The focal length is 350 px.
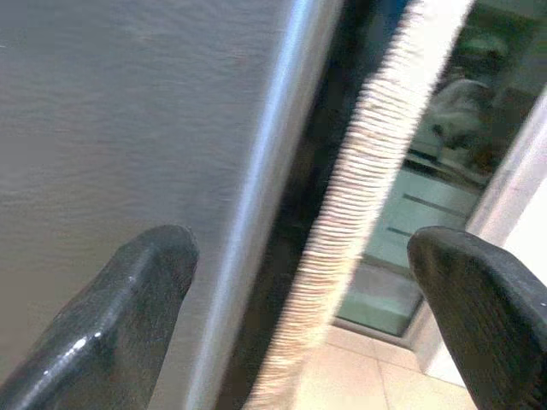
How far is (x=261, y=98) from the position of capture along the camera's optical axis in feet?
0.33

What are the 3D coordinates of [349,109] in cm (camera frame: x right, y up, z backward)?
(2.0, 2.6, -9.7)

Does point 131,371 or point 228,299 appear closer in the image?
point 131,371

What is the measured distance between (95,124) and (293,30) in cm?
7.0

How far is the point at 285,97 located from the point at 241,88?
0.52 inches

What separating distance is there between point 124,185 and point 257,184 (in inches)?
1.69

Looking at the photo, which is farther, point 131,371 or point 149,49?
point 149,49

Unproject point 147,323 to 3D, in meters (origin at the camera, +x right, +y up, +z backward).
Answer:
(-0.024, -0.022, -0.065)

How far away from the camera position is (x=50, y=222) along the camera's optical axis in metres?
0.12

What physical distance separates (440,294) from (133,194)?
0.305 feet

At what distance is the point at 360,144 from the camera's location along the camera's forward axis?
3.84 inches

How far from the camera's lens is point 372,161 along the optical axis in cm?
9.9

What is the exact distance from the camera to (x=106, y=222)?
112 millimetres

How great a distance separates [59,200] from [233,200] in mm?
55

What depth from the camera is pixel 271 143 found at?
4.14 inches

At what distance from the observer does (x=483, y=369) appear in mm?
67

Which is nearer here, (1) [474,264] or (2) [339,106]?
(1) [474,264]

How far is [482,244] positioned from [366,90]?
49 millimetres

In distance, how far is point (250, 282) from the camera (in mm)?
123

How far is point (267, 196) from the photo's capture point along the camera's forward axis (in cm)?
11.1

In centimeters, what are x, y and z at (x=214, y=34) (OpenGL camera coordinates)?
(-1.8, 5.1, -10.4)
